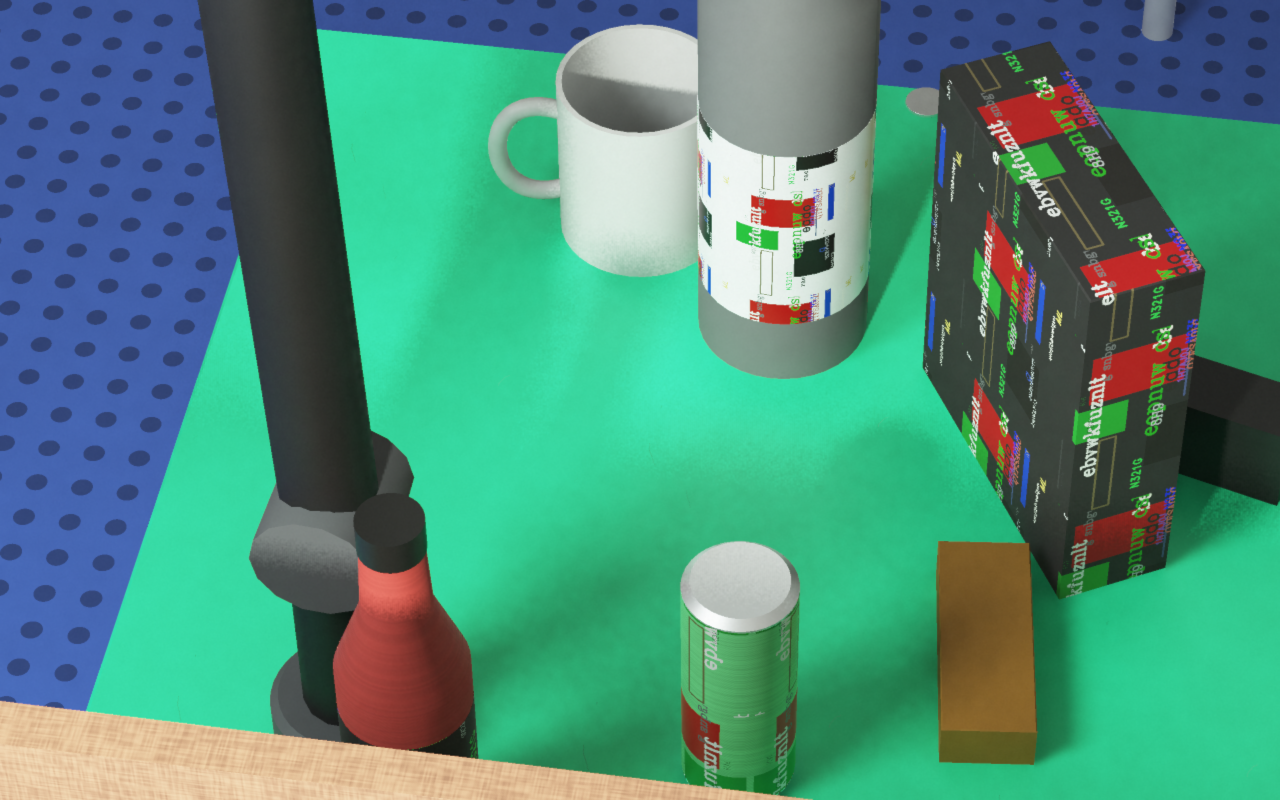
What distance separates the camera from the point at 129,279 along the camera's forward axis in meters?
3.246

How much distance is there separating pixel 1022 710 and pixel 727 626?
0.584 ft

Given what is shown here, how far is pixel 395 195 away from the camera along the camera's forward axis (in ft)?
6.719

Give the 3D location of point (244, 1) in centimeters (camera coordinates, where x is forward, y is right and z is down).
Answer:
(143.7, -15.0, -15.1)

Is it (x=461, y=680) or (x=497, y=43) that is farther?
(x=497, y=43)

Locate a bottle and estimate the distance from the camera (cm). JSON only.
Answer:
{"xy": [402, 644], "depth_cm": 160.9}

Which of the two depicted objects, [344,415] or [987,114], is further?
[987,114]

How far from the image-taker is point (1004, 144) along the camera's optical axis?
1.768m

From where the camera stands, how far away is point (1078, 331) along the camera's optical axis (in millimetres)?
1721

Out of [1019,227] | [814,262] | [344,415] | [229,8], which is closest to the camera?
[229,8]

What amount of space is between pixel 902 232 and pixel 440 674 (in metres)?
0.503

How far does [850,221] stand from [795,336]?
74mm

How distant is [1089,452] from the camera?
177.3 cm

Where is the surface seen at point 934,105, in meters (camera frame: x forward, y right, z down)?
(2.089, 0.162, -0.162)

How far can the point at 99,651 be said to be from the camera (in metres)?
2.962

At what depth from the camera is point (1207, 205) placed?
80.11 inches

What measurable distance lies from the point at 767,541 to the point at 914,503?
78 mm

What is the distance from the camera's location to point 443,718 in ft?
5.367

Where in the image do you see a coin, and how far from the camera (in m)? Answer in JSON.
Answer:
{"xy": [923, 102], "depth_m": 2.091}
